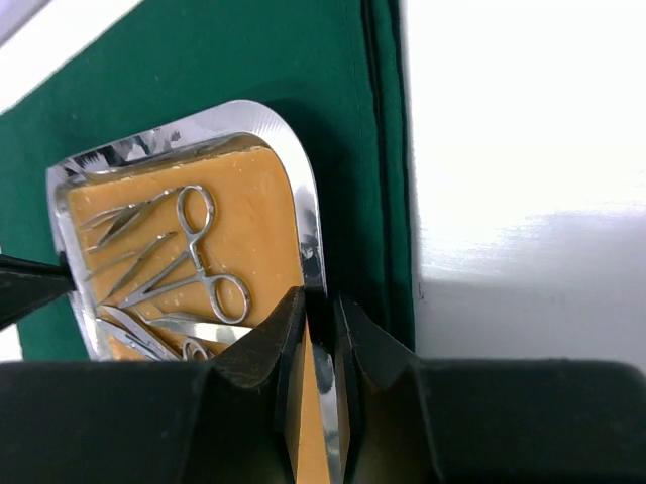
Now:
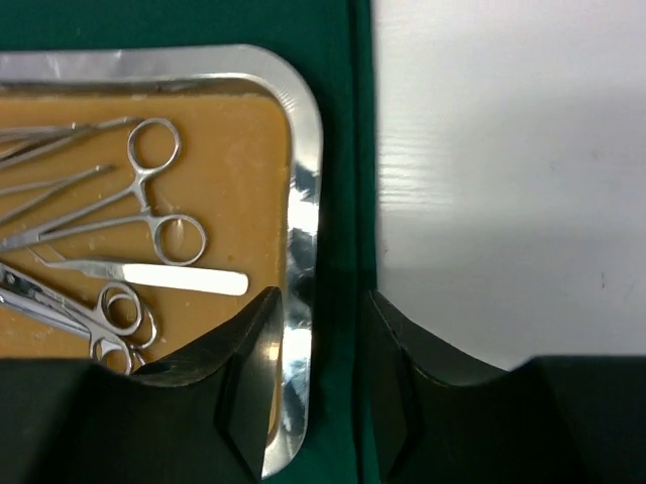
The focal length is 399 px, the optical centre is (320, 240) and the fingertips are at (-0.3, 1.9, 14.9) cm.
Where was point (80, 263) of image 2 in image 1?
[166, 320]
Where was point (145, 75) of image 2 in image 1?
[177, 143]
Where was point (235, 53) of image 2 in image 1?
[235, 109]
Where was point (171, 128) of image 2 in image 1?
[201, 192]
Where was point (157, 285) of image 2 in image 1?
[219, 341]
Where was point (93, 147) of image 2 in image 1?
[159, 216]
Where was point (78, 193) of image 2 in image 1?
[159, 256]
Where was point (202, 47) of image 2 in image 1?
[210, 108]
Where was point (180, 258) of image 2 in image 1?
[232, 316]
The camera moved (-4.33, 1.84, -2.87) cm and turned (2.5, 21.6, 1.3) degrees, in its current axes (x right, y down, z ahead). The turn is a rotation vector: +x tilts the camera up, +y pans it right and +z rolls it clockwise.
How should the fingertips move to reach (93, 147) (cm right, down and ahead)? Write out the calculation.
Same point in image 1: (159, 216)
Lens distortion: small
Corrected for the turn = (159, 216) rotated by (-2.5, -21.6, -1.3) degrees = (-60, 236)
Shift in x = -60 - 93 = -153 px
Pixels from centre = -60 - 320 = -380 px
Depth = (focal length * move right - pixels from centre * move ahead) / shift = (399 * (-4.33) - (-380) * (-2.87)) / (-153) = (-1727.67 - 1090.6) / (-153) = -2818.27 / (-153) = 18.4 cm
Right of the camera = (x - centre x) * depth / focal length = (93 - 320) * 18.4 / 399 = -10.5 cm
Down from the camera = (y - centre y) * depth / focal length = (147 - 240) * 18.4 / 399 = -4.3 cm
Offset = (right, down, depth) - fingertips = (-10.5, -4.3, 18.4) - (-0.3, 1.9, 14.9) = (-10.2, -6.2, 3.5) cm
Between the fingers? no
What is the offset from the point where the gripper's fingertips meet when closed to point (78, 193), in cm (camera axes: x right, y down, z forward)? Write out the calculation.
Same point in image 1: (159, 256)
Lens distortion: small
Corrected for the turn = (159, 256) rotated by (-2.5, -21.6, -1.3) degrees = (-60, 287)
Shift in x = -60 - 78 = -138 px
Pixels from centre = -60 - 320 = -380 px
Depth = (focal length * move right - pixels from centre * move ahead) / shift = (399 * (-4.33) - (-380) * (-2.87)) / (-138) = (-1727.67 - 1090.6) / (-138) = -2818.27 / (-138) = 20.4 cm
Right of the camera ≈ -12.6 cm
Down from the camera ≈ -2.5 cm
Offset = (right, down, depth) - fingertips = (-12.6, -2.5, 20.4) - (-0.3, 1.9, 14.9) = (-12.3, -4.4, 5.5) cm
Between the fingers? no
